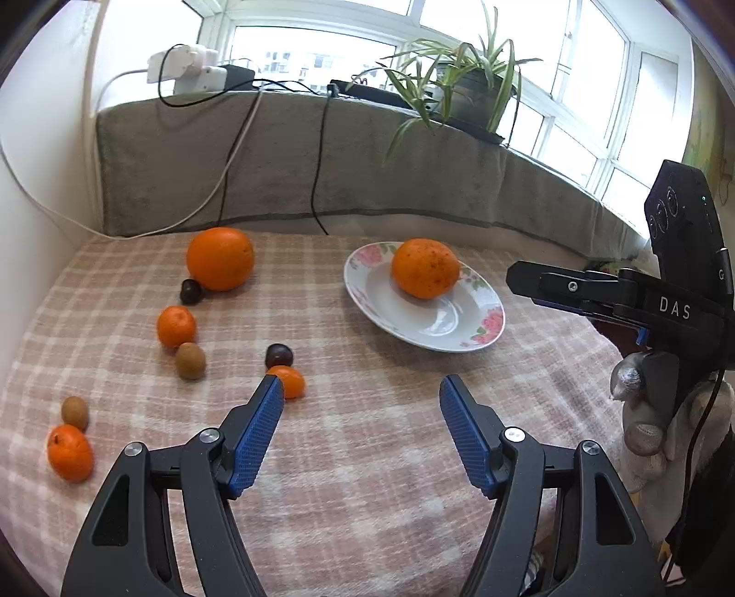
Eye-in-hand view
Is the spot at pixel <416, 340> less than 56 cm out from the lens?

Yes.

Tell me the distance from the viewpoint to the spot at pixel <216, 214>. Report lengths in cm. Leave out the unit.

35.3

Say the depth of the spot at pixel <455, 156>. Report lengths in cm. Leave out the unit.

37.8

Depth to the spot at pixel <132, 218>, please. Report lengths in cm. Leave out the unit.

30.9

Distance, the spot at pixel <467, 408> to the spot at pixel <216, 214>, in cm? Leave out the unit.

39.9

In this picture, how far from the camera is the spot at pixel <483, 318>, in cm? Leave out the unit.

28.8

